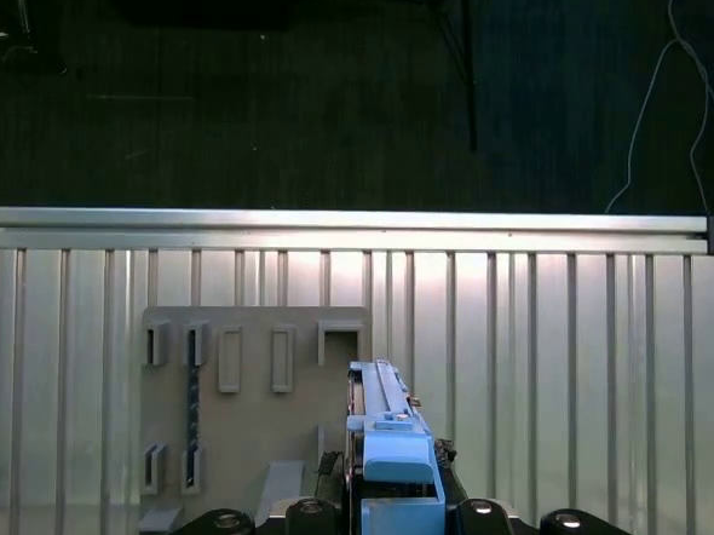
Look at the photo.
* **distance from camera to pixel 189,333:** 40.8 cm
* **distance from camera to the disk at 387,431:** 14.5 cm
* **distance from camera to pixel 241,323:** 43.1 cm
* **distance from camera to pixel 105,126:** 123.4 cm
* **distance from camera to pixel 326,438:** 43.0 cm
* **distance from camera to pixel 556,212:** 130.4 cm
